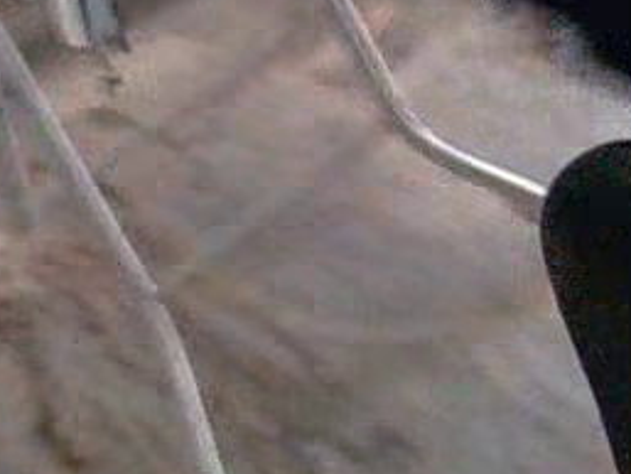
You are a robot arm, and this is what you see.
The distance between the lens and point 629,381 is 97 mm.
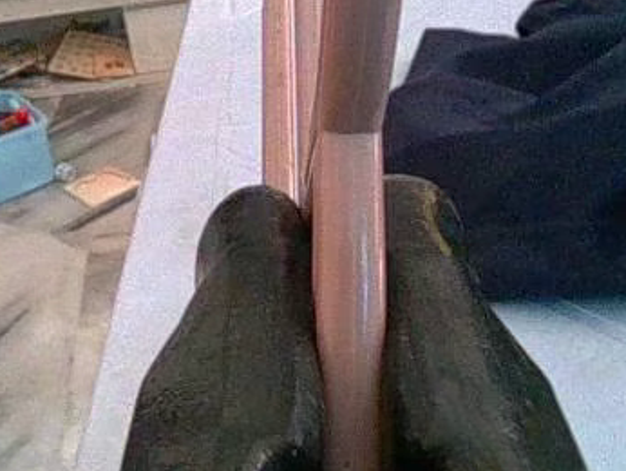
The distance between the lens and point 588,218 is 243 mm.
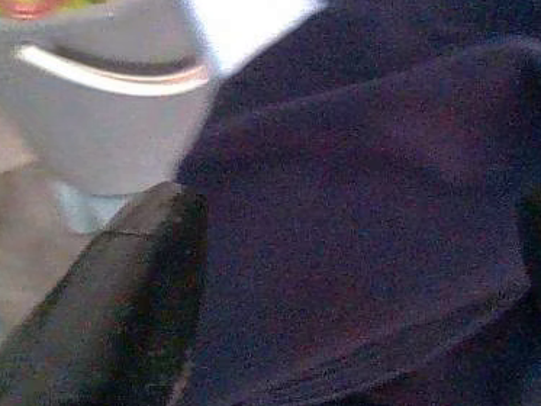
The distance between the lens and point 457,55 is 160 mm.
